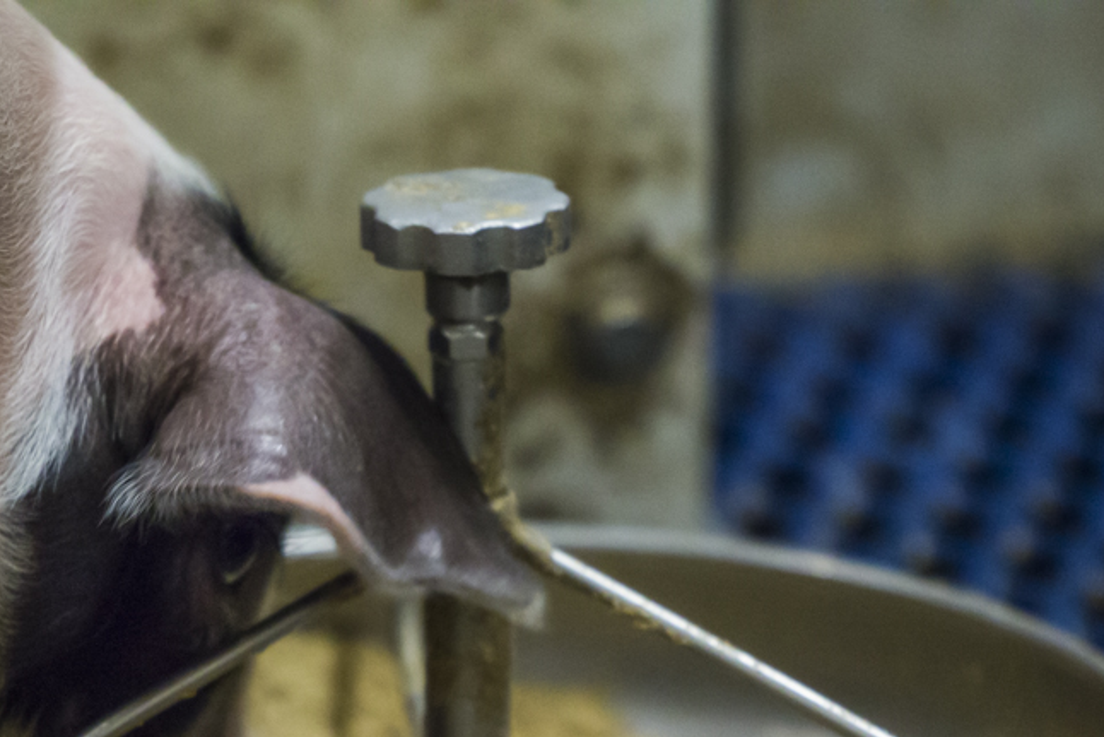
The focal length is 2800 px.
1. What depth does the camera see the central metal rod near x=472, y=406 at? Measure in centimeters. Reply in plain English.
About 72.9cm.
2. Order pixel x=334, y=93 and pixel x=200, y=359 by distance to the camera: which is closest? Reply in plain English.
Pixel x=200, y=359 is in front.
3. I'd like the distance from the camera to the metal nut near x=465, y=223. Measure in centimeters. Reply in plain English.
69.7cm, roughly.
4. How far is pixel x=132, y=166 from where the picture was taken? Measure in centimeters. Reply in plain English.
I'd say 72.3cm.
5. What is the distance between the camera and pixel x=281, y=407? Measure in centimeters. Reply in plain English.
It's about 67.3cm away.
